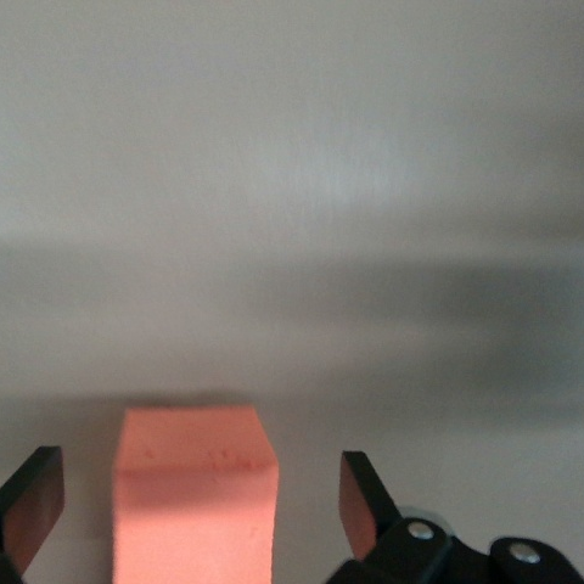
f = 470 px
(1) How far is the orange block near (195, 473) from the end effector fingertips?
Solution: 3 mm.
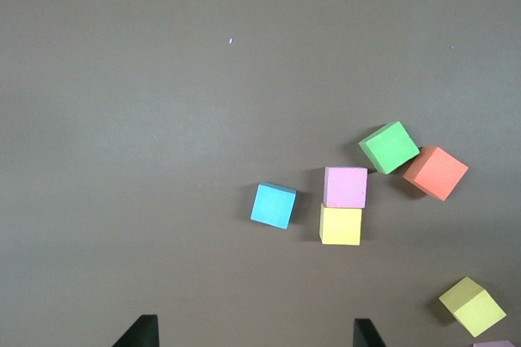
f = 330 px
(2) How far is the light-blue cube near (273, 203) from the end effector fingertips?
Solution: 377 mm.
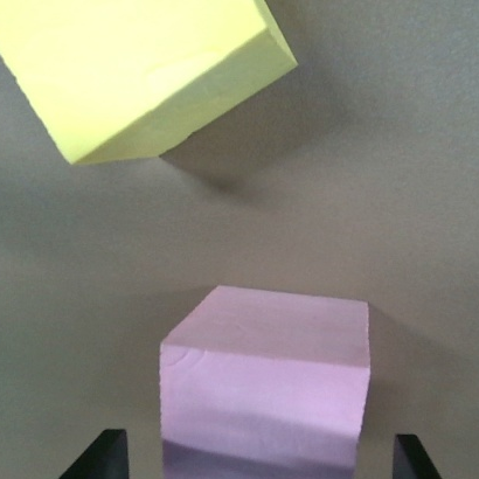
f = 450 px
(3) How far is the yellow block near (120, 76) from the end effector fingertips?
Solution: 130 mm.
